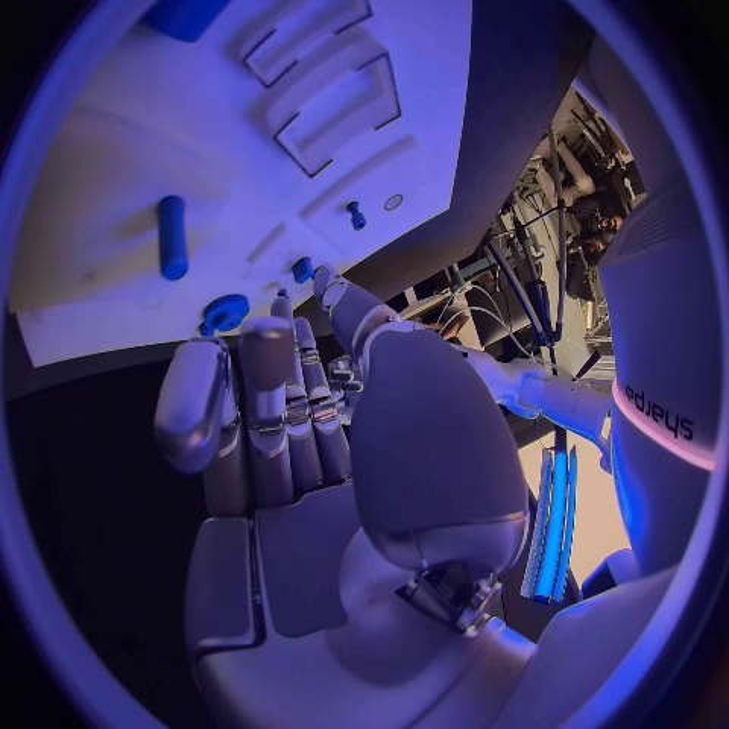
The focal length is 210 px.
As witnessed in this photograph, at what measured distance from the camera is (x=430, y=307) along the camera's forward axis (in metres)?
1.609

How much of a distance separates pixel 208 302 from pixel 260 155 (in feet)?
0.528

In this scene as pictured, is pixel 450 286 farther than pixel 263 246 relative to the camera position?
Yes

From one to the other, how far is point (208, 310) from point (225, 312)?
0.069 feet

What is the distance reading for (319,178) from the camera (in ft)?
0.442

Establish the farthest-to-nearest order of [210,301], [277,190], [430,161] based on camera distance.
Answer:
[210,301] → [430,161] → [277,190]

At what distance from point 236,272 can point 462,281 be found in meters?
1.341

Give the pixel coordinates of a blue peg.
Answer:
(170, 234)

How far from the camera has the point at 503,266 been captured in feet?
1.700

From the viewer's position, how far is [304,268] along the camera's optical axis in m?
0.220

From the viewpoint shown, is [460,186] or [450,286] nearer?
[460,186]

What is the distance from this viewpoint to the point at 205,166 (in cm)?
7.8

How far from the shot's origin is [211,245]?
0.441 ft

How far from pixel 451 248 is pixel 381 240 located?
0.282m

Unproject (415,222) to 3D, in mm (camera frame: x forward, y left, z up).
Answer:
(266, -83, 165)

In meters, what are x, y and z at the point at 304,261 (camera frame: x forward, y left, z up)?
(0.220, 0.062, 0.093)

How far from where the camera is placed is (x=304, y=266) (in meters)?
0.220

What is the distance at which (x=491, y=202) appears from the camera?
0.938 feet
